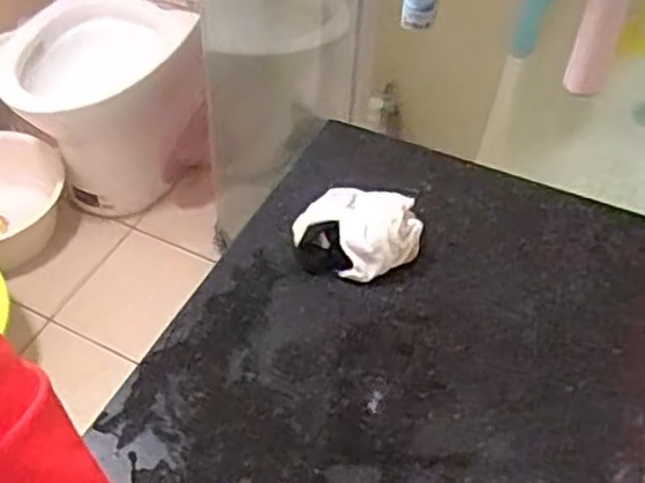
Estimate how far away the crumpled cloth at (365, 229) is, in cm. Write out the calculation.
Edge pixels: (290, 231), (423, 231)
Actual span ≈ 10.3 cm
Apparent span = 423 - 290 = 133 px
Focal length ≈ 760 px
Depth = focal length · actual span / apparent span = 760 · 10.3 / 133 = 58.9 cm
